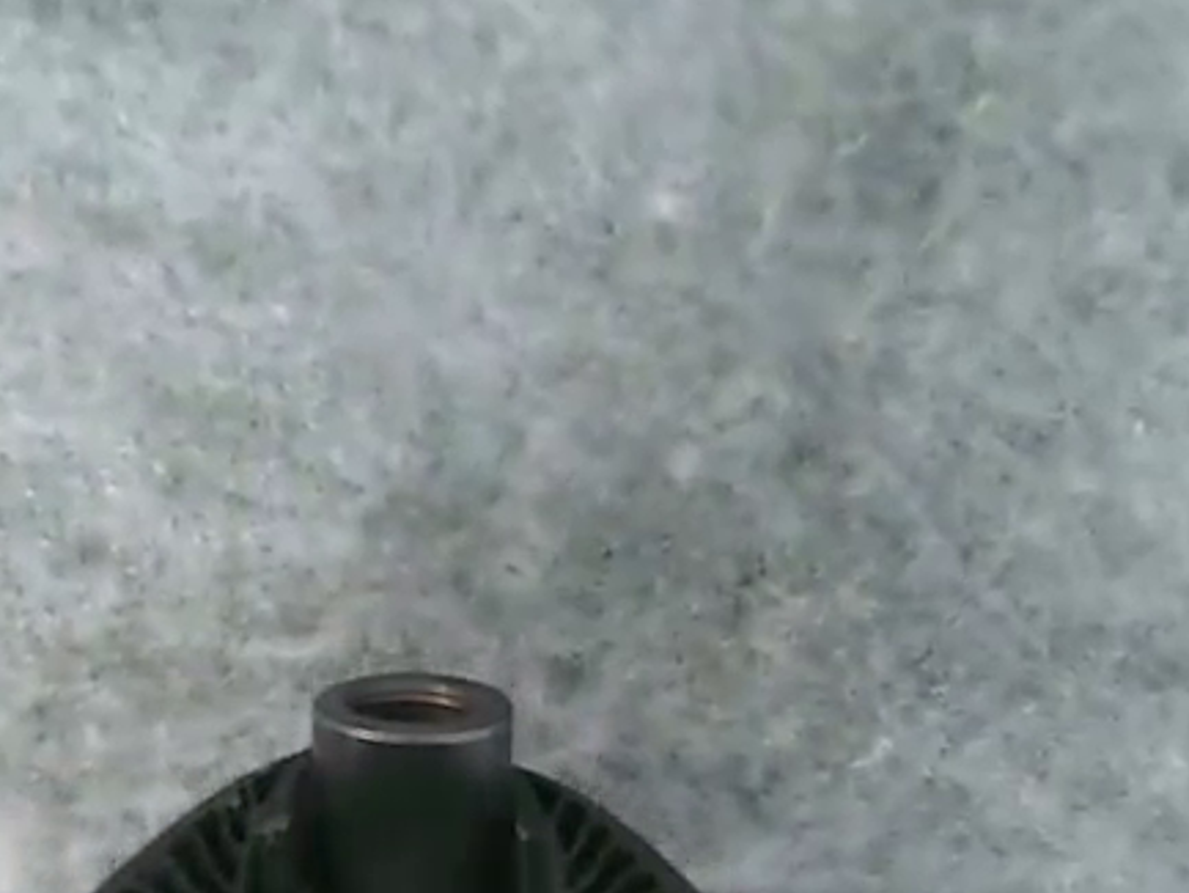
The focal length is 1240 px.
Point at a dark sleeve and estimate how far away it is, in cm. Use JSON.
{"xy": [410, 872], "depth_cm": 11.4}
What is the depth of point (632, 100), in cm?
13.2
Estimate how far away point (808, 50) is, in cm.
13.3
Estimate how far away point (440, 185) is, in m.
0.13
